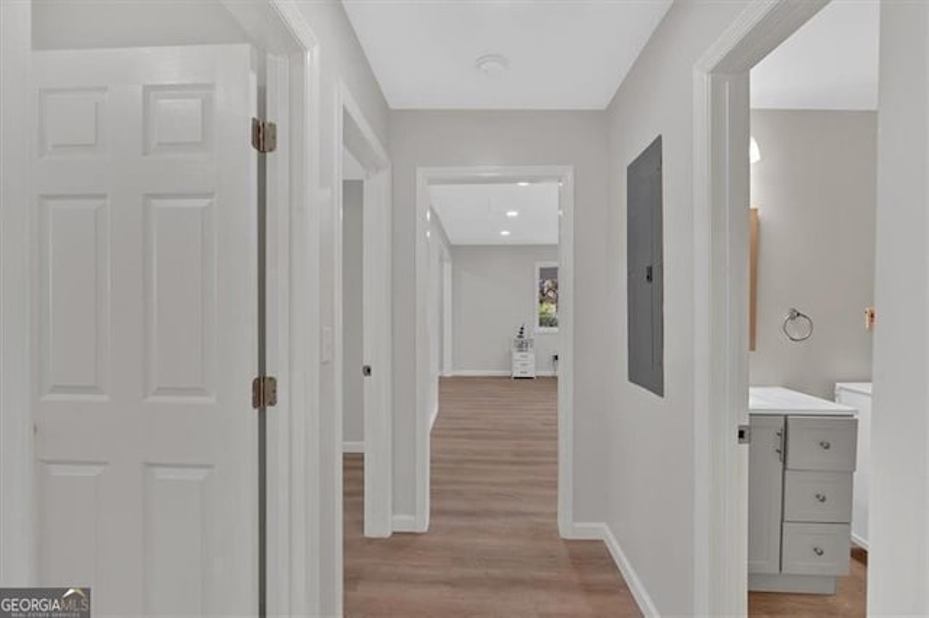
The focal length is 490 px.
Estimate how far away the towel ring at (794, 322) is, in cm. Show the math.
Opposite edges: (796, 308), (796, 342)
Actual span ≈ 19.5 cm
Apparent span = 342 - 308 = 34 px
Distance = focal length * actual span / apparent span = 490 * 19.5 / 34 = 281.0 cm
